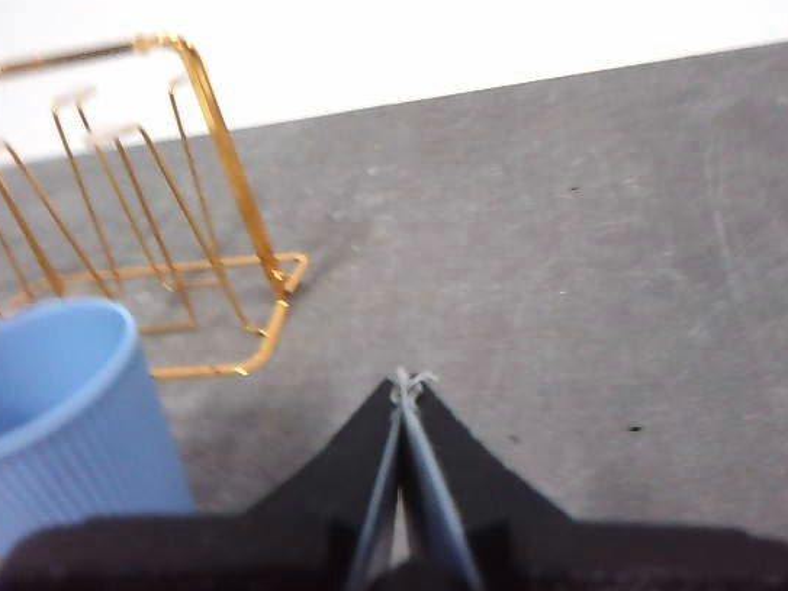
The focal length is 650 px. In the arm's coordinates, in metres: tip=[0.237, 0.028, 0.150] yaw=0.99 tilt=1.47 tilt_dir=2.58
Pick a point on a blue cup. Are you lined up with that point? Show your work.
Blue cup: pixel (51, 421)
Where the gripper would land if lowered straight down: below the picture
Error right in the picture ≈ -0.114 m
Error up in the picture ≈ 0.058 m
Picture right, in the arm's axes = (cos(yaw), sin(yaw)) = (cos(0.99), sin(0.99)) = (0.549, 0.836)
Picture up, in the arm's axes = (-sin(yaw), cos(yaw)) = (-0.836, 0.549)
Move = error right × picture right + error up × picture up = -0.114 × (0.549, 0.836) + 0.058 × (-0.836, 0.549) = (-0.111, -0.063) m
Goal = tip + move = (0.237, 0.028) + (-0.111, -0.063) = (0.126, -0.035) m
Length of the move = √((-0.111)² + (-0.063)²) = 0.128 m
Lined up (within 0.02 m)? 0.128 ≥ 0.02, so no
